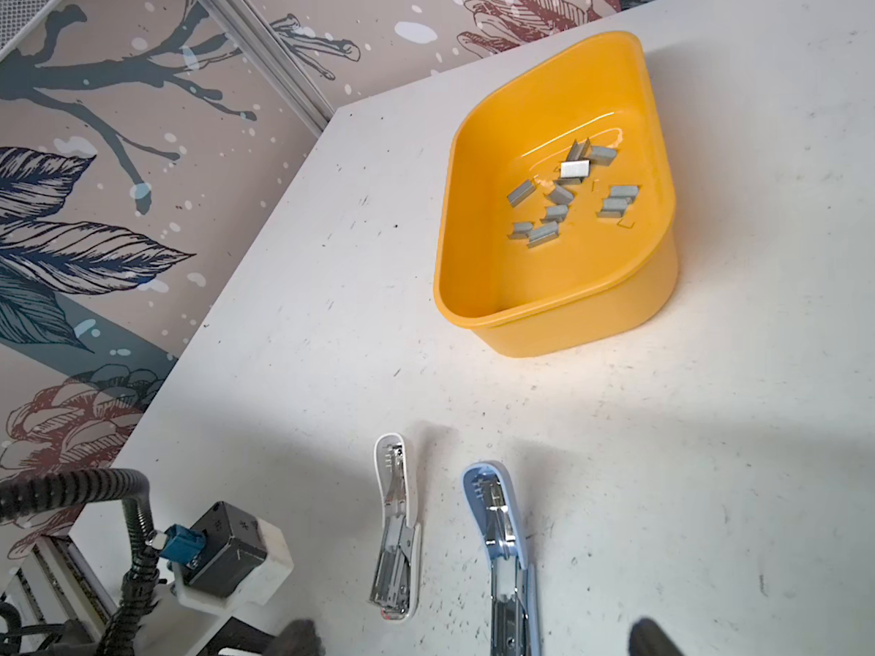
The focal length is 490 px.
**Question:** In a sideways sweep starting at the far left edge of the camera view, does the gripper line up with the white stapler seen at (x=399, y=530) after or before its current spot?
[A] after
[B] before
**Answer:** B

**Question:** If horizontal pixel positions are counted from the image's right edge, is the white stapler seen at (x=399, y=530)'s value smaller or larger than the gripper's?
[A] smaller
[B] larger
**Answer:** B

